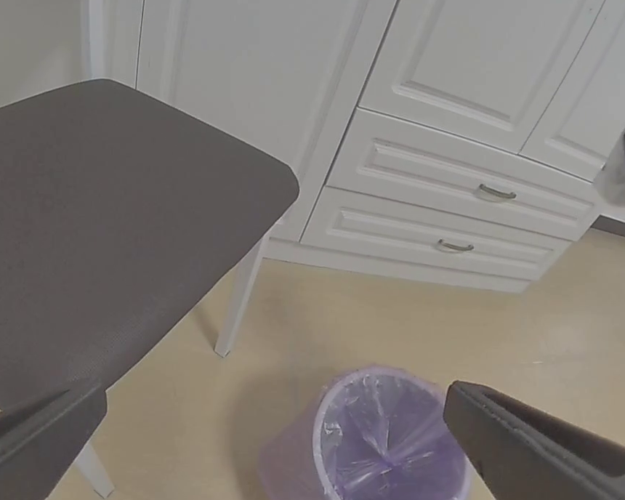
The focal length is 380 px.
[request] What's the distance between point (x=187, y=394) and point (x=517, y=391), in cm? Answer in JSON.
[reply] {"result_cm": 80.7}
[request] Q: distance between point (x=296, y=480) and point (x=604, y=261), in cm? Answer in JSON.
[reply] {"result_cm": 186.1}
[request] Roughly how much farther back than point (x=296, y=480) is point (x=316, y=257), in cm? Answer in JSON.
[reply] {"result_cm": 50.9}
